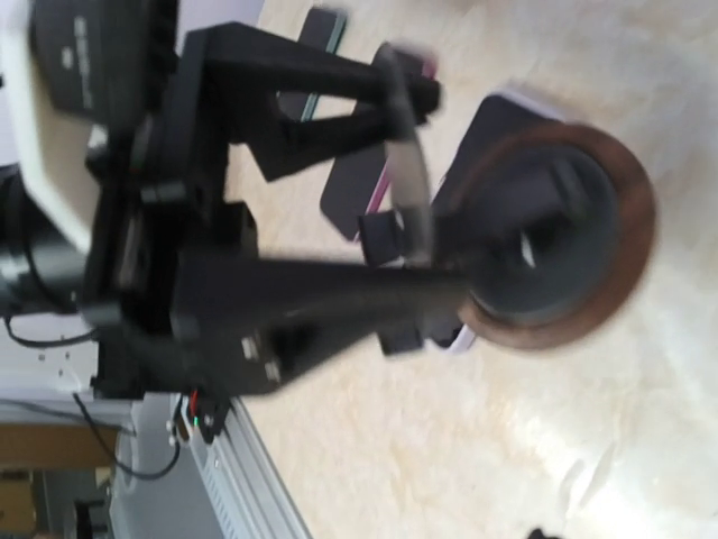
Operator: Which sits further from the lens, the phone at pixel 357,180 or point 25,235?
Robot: phone at pixel 357,180
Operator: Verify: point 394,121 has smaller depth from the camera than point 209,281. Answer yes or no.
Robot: no
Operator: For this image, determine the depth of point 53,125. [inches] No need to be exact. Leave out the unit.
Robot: 5
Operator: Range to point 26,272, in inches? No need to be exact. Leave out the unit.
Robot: 7
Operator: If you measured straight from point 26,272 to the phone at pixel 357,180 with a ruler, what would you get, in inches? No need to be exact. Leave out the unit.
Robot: 12
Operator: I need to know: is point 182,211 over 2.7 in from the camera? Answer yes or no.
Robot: yes
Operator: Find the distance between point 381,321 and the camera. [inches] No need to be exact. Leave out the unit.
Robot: 6
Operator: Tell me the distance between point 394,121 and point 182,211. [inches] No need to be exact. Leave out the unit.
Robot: 3
